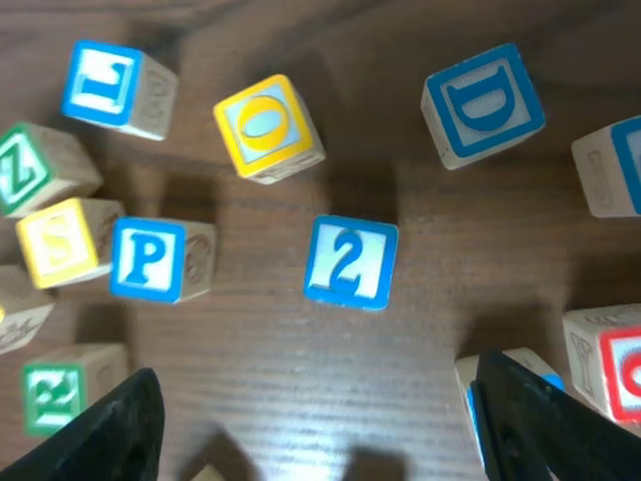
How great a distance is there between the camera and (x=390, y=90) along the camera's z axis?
6.99 inches

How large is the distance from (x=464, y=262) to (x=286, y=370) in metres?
0.087

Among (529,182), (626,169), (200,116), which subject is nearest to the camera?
(626,169)

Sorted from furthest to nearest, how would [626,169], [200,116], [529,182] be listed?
[200,116], [529,182], [626,169]

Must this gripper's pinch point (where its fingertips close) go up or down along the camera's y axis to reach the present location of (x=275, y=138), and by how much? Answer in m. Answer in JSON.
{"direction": "up", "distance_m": 0.071}

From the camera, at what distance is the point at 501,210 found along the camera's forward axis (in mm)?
172

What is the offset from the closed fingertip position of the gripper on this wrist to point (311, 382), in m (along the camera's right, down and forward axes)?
(0.000, 0.027, 0.091)

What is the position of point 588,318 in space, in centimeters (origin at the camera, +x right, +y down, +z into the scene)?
(9.4, 2.7, 15.5)

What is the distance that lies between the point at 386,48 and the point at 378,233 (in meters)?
0.081

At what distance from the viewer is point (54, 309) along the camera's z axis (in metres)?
0.206

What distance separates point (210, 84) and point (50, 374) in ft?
0.459

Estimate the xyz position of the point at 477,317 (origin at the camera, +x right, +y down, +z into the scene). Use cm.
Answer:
(6.2, 3.1, 17.4)

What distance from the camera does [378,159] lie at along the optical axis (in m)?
0.179

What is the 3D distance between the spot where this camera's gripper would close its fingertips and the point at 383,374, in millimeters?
94

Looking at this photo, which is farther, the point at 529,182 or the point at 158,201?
the point at 158,201

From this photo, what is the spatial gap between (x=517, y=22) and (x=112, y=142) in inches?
7.10

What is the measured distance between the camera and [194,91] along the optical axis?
0.191 metres

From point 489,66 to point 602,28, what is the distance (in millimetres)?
60

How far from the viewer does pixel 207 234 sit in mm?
183

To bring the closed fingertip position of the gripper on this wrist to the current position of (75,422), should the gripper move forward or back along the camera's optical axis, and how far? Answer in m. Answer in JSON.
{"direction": "back", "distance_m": 0.025}

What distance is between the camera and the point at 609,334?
0.139 metres

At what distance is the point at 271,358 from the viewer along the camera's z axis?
18.9 cm

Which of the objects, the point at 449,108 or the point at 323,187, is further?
the point at 323,187

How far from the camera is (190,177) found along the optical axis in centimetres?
19.3

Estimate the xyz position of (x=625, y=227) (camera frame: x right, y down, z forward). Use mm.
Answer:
(114, -5, 165)

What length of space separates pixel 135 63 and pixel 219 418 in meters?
0.154
